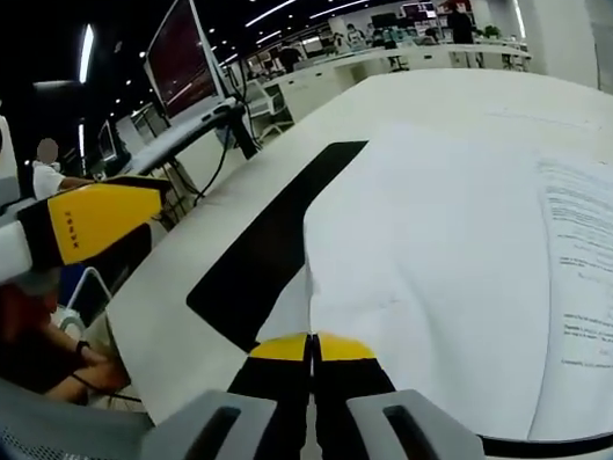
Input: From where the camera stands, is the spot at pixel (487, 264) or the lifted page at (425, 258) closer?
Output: The spot at pixel (487, 264)
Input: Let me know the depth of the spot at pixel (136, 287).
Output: 28.1cm
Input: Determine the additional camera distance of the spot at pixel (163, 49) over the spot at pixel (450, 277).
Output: 21.5cm
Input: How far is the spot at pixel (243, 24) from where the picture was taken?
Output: 393.5cm
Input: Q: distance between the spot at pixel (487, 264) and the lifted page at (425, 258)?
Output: 4.5cm
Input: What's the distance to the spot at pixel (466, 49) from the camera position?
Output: 139.3cm
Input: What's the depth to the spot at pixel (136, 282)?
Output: 29.5cm
